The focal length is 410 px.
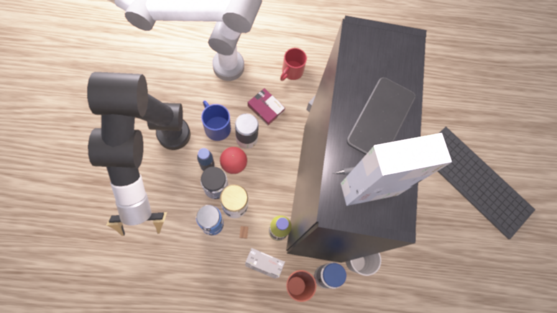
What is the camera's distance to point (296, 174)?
48.06 inches

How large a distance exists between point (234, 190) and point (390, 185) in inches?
23.25

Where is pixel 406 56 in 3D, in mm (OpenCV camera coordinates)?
(233, -182, 744)

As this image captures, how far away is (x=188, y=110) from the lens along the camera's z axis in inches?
49.51

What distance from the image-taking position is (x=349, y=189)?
0.617 meters

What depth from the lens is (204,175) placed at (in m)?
1.090

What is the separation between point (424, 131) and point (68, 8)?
121.8 cm

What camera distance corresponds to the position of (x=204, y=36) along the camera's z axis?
134.1 centimetres

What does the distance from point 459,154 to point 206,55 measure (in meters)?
0.854

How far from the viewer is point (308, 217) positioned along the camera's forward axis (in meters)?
0.762

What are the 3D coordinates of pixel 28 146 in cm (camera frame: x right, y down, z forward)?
(-72.4, -3.0, 118.9)

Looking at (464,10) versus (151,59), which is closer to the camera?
(151,59)

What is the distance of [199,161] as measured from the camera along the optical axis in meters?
1.128

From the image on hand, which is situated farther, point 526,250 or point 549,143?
point 549,143

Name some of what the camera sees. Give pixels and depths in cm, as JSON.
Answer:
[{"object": "box", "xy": [395, 168], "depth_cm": 47.8}, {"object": "bottle", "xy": [205, 159], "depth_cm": 110.8}]

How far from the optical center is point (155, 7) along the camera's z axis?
1054 mm

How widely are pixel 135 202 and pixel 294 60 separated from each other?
73.0cm

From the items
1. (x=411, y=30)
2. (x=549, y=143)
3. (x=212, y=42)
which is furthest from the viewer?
(x=549, y=143)
